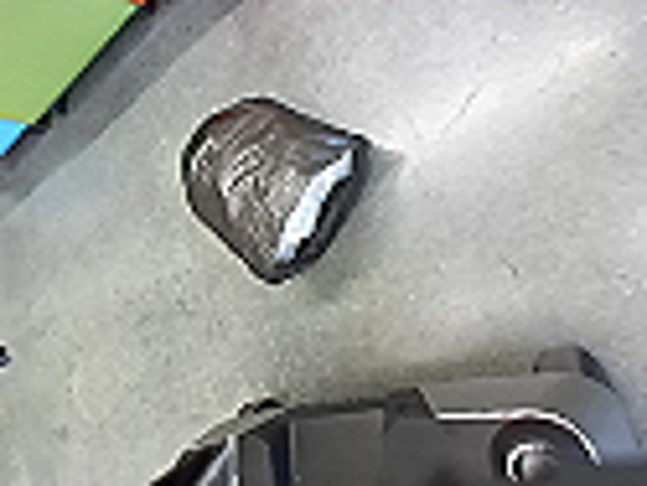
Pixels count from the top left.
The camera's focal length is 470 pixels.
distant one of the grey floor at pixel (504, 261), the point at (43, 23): the point at (43, 23)
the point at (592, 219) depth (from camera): 69.8 centimetres
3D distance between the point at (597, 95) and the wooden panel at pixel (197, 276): not visible
